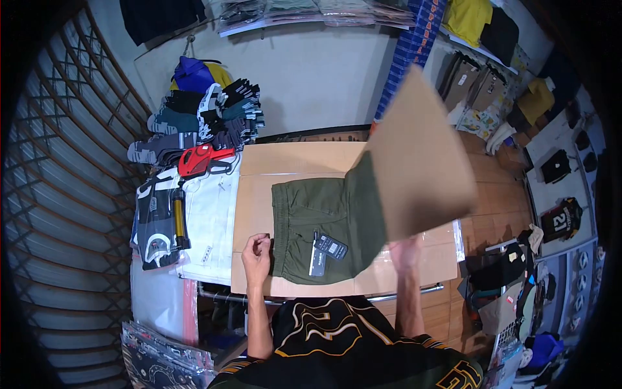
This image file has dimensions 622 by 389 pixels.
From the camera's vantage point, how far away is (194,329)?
54.0 centimetres

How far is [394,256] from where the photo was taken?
1.405ft

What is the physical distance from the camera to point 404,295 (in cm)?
38.5

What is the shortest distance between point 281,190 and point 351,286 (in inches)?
13.74

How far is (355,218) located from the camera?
1.651 feet

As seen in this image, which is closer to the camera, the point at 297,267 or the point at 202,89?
the point at 297,267

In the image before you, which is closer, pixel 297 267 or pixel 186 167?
pixel 297 267

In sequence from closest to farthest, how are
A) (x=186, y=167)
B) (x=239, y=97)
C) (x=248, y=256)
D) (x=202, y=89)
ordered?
(x=248, y=256)
(x=186, y=167)
(x=239, y=97)
(x=202, y=89)

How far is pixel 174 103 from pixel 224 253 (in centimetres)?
78.4

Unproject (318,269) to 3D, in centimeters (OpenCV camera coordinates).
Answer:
(3.1, 19.3, 52.5)

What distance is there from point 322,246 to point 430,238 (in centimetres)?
36.3

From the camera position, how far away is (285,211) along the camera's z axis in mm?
578

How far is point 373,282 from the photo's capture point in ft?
1.688

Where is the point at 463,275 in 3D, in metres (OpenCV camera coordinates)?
(1.421, 0.688, 1.293)

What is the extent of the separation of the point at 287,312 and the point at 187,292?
0.399 m

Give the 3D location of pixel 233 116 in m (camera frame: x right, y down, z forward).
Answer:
(-0.314, -0.351, 0.750)

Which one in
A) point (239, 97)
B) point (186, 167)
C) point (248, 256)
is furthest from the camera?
point (239, 97)

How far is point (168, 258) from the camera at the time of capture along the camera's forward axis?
541mm

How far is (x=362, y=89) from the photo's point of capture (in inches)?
57.75

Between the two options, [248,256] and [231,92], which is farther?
[231,92]

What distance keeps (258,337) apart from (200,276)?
0.922 ft

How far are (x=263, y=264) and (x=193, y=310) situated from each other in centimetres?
40.8

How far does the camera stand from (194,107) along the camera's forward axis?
751mm
